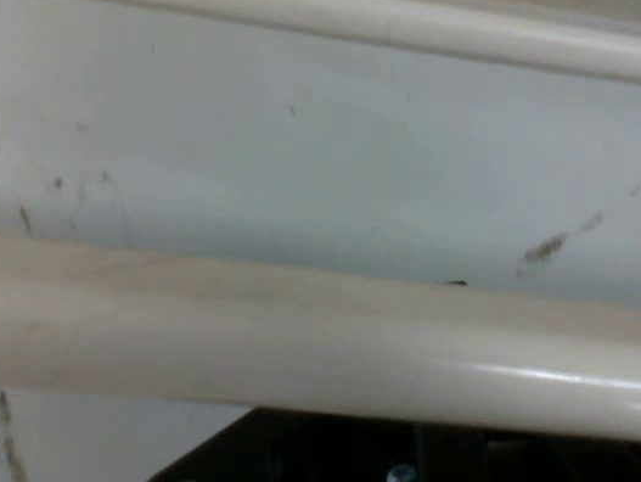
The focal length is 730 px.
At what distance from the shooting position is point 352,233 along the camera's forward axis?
267 millimetres

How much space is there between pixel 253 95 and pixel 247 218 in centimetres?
4.9

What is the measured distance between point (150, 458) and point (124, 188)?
3.68 inches

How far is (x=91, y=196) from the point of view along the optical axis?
25.9cm

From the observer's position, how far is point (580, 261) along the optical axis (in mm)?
276

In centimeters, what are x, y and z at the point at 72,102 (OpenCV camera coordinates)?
(-9.0, -5.0, 26.9)

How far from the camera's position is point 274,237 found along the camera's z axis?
0.26m

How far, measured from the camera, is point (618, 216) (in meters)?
0.28

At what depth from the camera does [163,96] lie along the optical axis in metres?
0.27

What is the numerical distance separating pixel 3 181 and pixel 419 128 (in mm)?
151

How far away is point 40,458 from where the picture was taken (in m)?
0.22

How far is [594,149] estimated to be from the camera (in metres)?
0.29

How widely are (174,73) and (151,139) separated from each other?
0.03m

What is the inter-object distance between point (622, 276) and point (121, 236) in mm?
184

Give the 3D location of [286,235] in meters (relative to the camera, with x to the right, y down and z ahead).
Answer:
(-0.012, -0.002, 0.264)

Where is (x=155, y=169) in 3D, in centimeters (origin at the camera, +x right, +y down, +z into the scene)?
(-5.9, -2.6, 26.5)

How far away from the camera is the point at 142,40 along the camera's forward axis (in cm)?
27.9

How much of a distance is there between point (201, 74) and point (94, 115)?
4.2cm
